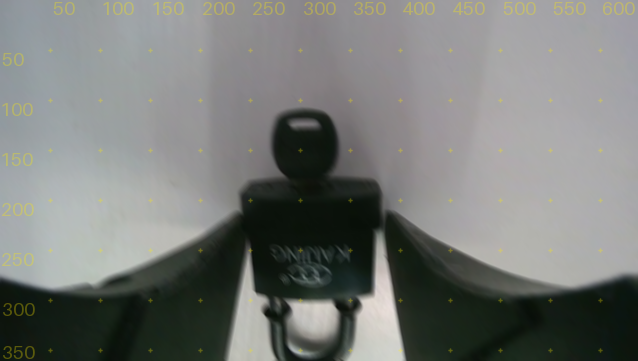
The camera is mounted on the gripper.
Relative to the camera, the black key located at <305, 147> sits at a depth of 12 centimetres.
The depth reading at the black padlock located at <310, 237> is 12 centimetres.
